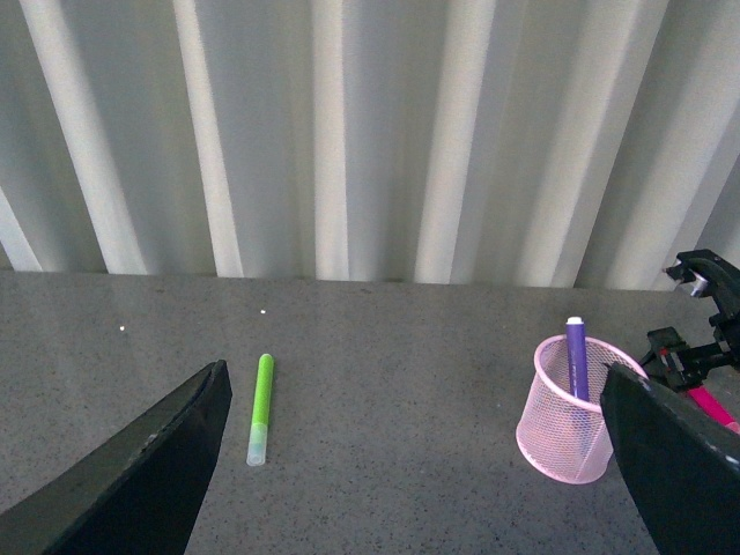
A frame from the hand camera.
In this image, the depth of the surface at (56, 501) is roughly 6.1 centimeters.
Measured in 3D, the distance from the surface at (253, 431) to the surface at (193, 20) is 41.4 centimeters.
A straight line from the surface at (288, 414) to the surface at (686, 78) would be 59.7 centimeters long.
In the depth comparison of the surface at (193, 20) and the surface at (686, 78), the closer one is the surface at (193, 20).
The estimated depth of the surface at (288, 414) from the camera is 44.9 centimeters.
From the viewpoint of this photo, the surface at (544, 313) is 62.1 centimeters away.
